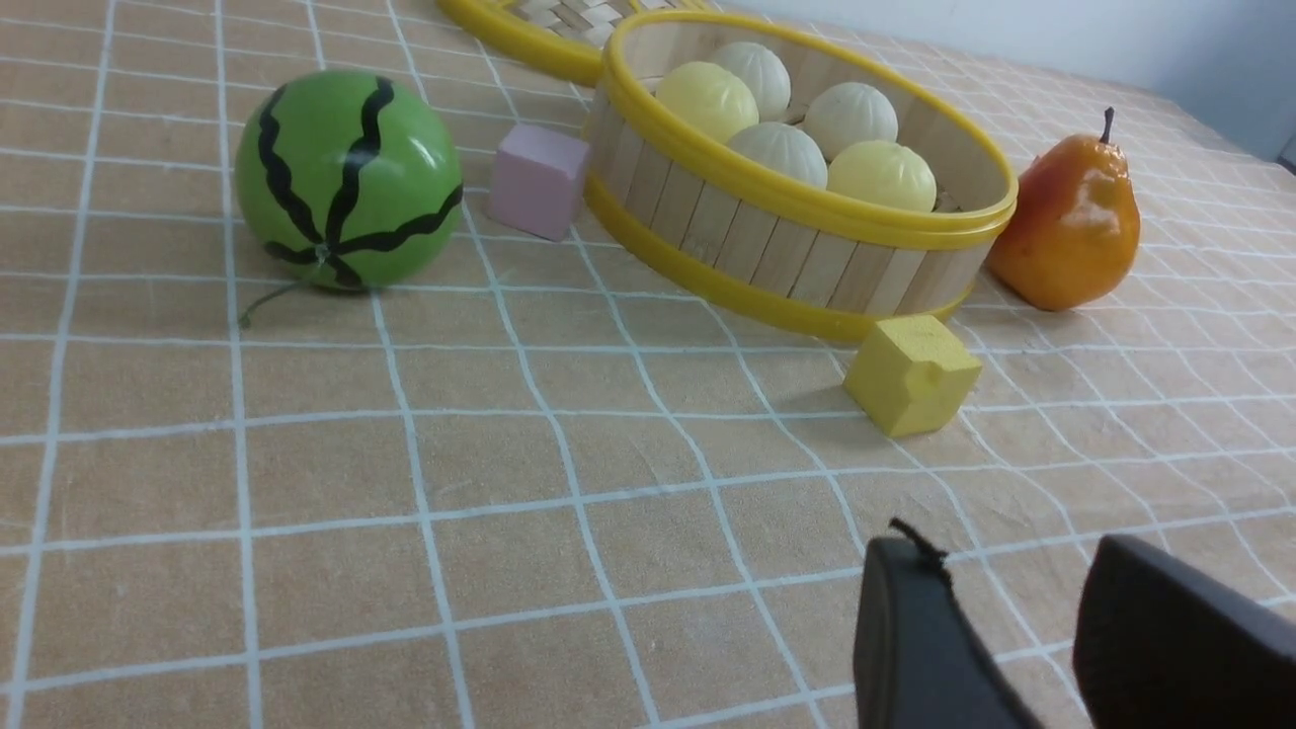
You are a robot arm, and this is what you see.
What width must the gripper clear to close on the watermelon ball (inches)? Round it.
=> 3
what is distance of the watermelon ball to the camera
Report lengths in inches. Round it.
=> 11
